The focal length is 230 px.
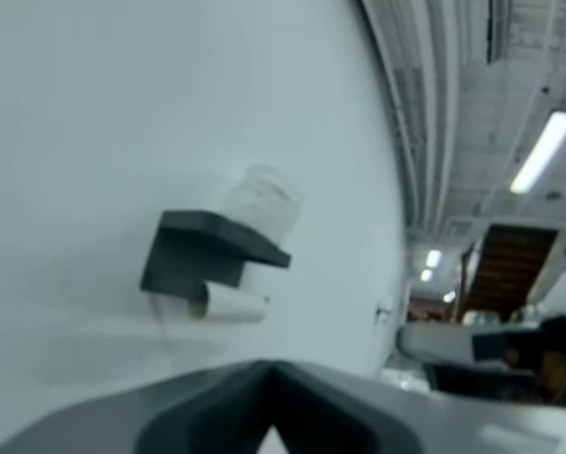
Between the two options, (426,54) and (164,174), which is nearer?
(164,174)

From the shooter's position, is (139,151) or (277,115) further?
(277,115)

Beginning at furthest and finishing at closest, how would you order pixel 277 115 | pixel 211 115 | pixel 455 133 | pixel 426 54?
pixel 455 133 > pixel 426 54 > pixel 277 115 > pixel 211 115

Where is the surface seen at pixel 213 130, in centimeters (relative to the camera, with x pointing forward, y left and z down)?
(33.6, 10.4, -14.6)

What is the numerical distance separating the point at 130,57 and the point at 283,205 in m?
0.27

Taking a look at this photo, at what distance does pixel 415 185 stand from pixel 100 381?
3.15 metres

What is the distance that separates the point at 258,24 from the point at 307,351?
82.4 cm

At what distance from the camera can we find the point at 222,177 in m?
0.36

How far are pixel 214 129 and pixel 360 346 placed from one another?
1337 mm

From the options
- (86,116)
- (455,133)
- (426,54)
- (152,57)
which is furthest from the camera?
(455,133)

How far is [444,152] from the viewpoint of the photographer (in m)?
2.05

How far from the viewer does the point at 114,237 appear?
226 millimetres

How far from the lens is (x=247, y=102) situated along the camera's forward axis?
0.40 meters

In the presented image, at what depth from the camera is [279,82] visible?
0.47 metres

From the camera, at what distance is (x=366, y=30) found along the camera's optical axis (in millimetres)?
1196

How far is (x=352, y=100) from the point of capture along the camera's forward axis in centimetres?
89.6

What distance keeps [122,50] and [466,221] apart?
4333 mm

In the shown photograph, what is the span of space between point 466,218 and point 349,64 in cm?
349.2

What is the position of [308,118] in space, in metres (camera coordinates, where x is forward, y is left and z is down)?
(0.588, -0.068, -0.284)

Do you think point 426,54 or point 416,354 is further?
point 426,54

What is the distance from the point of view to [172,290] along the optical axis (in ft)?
0.78

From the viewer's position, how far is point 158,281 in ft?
0.81

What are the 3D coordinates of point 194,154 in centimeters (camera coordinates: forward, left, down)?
(31.2, 12.2, -10.3)
